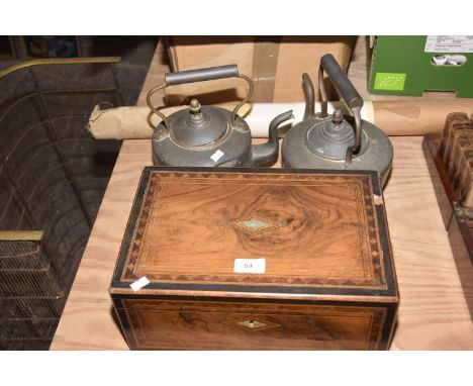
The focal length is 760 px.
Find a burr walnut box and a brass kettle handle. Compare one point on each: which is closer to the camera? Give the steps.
Burr walnut box: pixel (256, 262), depth ≈ 90.3 cm
Brass kettle handle: pixel (200, 78), depth ≈ 101.6 cm
Compare the depths: 90.3 < 101.6
Closer to the camera: burr walnut box
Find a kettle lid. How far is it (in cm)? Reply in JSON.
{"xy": [199, 124], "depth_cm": 104.3}
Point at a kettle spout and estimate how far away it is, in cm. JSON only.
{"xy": [272, 143], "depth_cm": 110.9}
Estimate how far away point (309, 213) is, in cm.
95.0
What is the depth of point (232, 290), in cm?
87.9
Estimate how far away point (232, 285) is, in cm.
88.4
